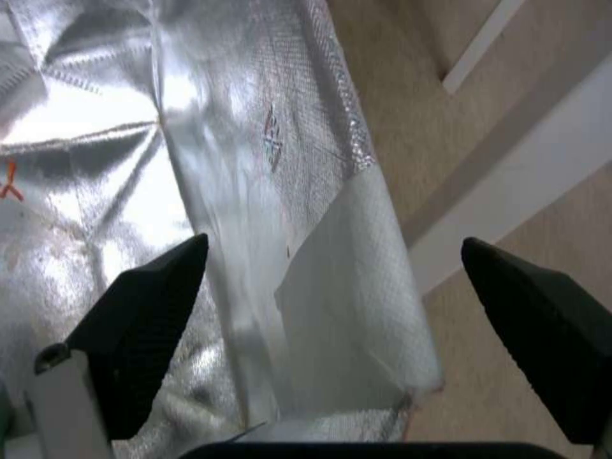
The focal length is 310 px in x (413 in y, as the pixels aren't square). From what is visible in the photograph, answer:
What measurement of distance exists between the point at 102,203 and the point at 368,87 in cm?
42.8

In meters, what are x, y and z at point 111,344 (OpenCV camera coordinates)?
(-0.042, 0.018, 0.066)

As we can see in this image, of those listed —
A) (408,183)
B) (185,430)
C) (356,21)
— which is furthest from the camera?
(356,21)

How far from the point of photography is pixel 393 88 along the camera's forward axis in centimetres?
56.8

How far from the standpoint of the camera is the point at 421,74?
62.4cm

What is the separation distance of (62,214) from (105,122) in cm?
8.6

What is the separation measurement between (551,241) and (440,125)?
0.824 ft

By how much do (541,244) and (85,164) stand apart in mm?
679

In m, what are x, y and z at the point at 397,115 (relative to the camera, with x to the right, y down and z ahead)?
(0.158, -0.156, 0.541)

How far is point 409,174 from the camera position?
19.63 inches

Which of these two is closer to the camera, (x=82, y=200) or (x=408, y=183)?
(x=82, y=200)

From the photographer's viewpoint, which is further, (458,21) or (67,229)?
(458,21)

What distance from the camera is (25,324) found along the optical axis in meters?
0.242

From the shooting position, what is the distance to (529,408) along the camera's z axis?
0.384m

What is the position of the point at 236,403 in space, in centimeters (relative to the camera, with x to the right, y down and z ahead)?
(-6.2, 11.2, 27.1)

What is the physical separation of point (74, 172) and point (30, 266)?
0.076 metres

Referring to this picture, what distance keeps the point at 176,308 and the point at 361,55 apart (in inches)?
22.33

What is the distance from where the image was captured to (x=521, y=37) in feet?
2.934

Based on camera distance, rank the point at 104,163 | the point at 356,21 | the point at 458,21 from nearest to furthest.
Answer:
1. the point at 104,163
2. the point at 356,21
3. the point at 458,21

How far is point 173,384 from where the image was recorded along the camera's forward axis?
260 millimetres

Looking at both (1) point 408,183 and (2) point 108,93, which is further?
(1) point 408,183

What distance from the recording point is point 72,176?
29.3 centimetres

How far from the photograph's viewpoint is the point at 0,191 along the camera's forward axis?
0.875 feet
